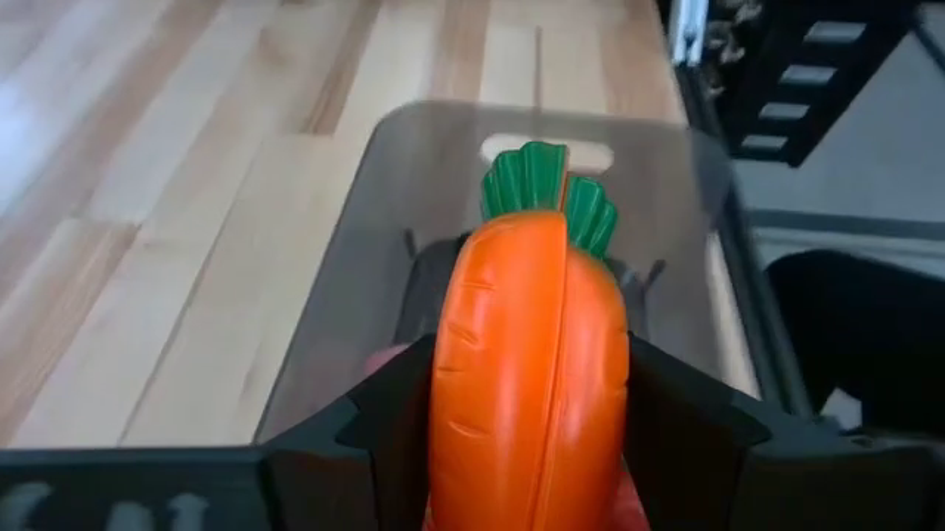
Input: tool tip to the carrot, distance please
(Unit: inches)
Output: 1.2 in
